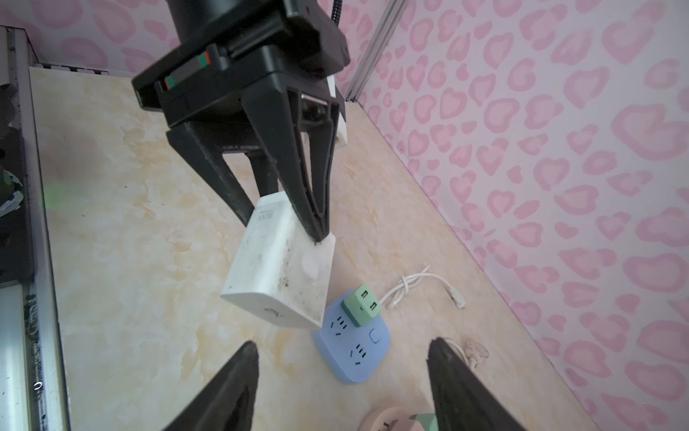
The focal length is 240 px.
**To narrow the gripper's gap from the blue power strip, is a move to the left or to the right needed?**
Right.

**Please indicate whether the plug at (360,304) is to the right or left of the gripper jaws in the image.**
Right.

